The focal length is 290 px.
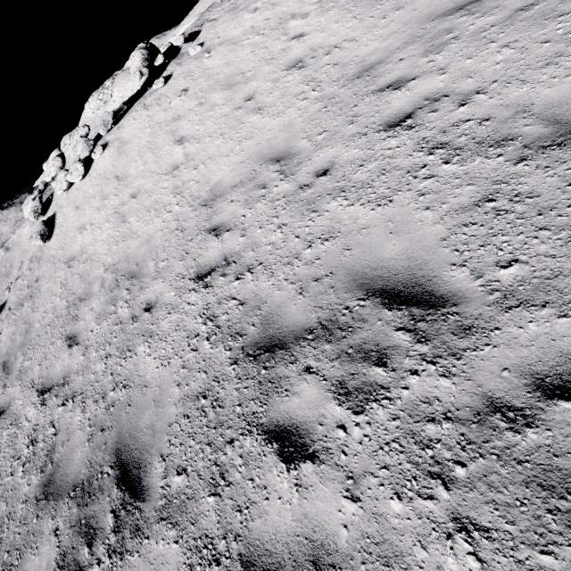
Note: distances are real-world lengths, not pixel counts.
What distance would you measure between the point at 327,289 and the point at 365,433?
1.70 metres

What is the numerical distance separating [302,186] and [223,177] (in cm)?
255

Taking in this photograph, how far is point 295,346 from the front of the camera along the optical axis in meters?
3.46

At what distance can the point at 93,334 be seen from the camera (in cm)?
605

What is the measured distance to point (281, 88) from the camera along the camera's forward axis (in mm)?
6969

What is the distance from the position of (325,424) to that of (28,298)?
975 centimetres

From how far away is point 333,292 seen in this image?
360 cm

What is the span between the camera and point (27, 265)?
381 inches

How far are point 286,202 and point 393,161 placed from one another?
181cm

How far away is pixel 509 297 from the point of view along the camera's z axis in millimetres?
2520

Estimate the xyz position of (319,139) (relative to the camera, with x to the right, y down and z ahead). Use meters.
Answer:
(0.65, -2.76, 5.41)

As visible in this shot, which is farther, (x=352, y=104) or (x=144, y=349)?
(x=352, y=104)

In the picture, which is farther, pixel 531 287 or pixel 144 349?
pixel 144 349

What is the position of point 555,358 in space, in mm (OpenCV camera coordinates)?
(2025, 546, 2143)

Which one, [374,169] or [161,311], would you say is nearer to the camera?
[374,169]

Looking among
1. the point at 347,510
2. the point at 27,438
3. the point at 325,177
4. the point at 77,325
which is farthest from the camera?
the point at 77,325

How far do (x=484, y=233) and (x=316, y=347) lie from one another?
2.14m

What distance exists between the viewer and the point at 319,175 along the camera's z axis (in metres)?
4.91

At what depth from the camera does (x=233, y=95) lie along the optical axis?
785 cm

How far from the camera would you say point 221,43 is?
945 cm

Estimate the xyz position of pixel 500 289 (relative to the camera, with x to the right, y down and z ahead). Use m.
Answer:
(1.95, 0.04, 2.60)

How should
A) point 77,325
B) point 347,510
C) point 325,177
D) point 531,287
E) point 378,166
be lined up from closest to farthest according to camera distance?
point 347,510
point 531,287
point 378,166
point 325,177
point 77,325

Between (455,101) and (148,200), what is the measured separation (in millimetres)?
7113
